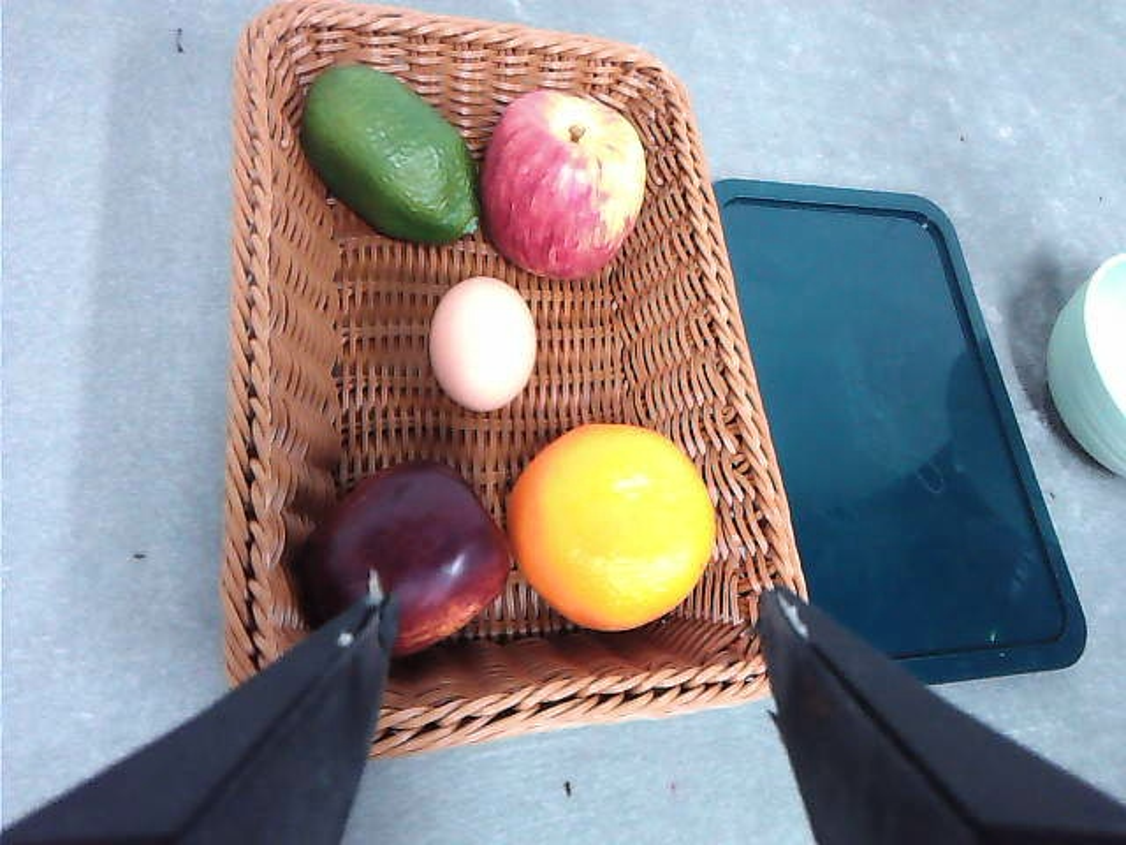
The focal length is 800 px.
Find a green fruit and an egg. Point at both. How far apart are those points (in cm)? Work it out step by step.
Green fruit: pixel (380, 148), depth ≈ 32.2 cm
Egg: pixel (482, 326), depth ≈ 31.6 cm
Difference across the image ≈ 8.3 cm
Depth difference = 32.2 − 31.6 = 0.6 cm
Straight-line distance = √(difference across the image² + depth difference²) = √(8.3² + 0.6²) = 8.3 cm
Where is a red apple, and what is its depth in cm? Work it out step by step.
Pixel: (565, 157)
Edge pixels: (543, 273), (581, 97)
Size in the image = √((581 − 543)² + (273 − 97)²) = 180 px
Real size ≈ 7.6 cm
Depth = focal length × real size ÷ size in the image = 800 × 7.6 ÷ 180 = 33.8 cm
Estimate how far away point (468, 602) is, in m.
0.263
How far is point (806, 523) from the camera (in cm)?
37.9
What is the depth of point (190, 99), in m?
0.377
